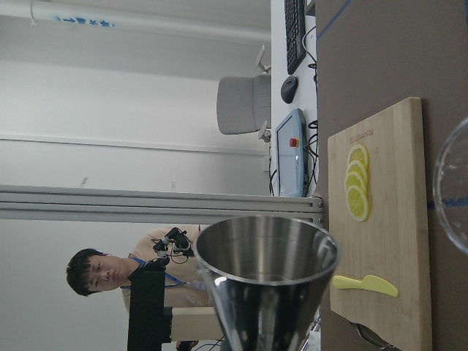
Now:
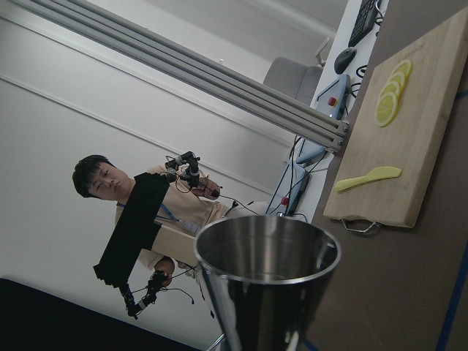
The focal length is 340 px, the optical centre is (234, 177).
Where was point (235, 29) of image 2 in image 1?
[170, 61]
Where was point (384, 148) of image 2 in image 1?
[370, 251]
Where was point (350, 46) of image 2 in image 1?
[290, 73]
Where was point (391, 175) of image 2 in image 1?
[389, 293]
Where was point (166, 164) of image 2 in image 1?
[154, 247]
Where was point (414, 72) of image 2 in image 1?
[373, 163]
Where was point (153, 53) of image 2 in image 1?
[103, 210]
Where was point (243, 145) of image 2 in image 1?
[219, 171]
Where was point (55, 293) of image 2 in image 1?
out of view
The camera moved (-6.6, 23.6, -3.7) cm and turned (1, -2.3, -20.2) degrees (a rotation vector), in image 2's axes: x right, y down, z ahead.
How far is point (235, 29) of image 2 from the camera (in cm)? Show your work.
Match in image 1: (170, 61)
Lens distortion: small
Without the rotation = (170, 61) rotated by (-1, 2.3, 20.2) degrees = (226, 56)
Shift in y = 56 - 29 = 27 px
Pixels from centre = 56 - 177 = -121 px
Depth = (focal length · move down - pixels from centre · move ahead) / shift = (340 · 23.6 - (-121) · (-3.7)) / 27 = (8024 - 447.7) / 27 = 7576.3 / 27 = 280.6 cm
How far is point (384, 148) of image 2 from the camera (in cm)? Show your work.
Match in image 1: (370, 251)
Lens distortion: small
Without the rotation = (370, 251) rotated by (-1, 2.3, 20.2) degrees = (351, 304)
Shift in y = 304 - 148 = 156 px
Pixels from centre = 304 - 177 = 127 px
Depth = (focal length · move down - pixels from centre · move ahead) / shift = (340 · 23.6 - 127 · (-3.7)) / 156 = (8024 - (-469.9)) / 156 = 8493.9 / 156 = 54.4 cm
